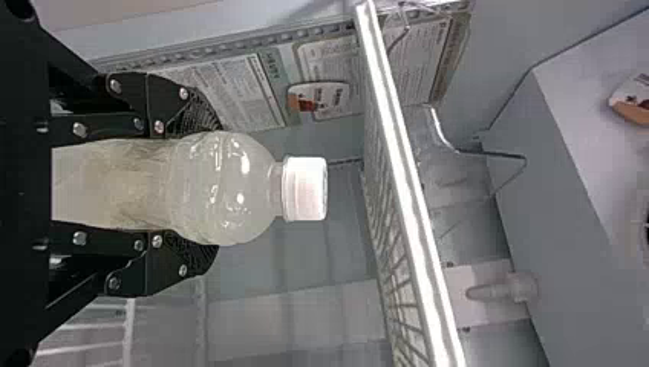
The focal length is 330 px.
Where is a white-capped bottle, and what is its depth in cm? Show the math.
Location: (201, 185)
Endpoints: (188, 239), (191, 135)
Span in the image = √((191 - 188)² + (239 - 135)²) = 104 px
Actual span ≈ 4.7 cm
Distance from the camera = focal length × actual span / span in the image = 330 × 4.7 / 104 = 14.9 cm
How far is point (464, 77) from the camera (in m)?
0.38
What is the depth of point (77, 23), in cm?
25.6
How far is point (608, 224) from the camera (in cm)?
30.6
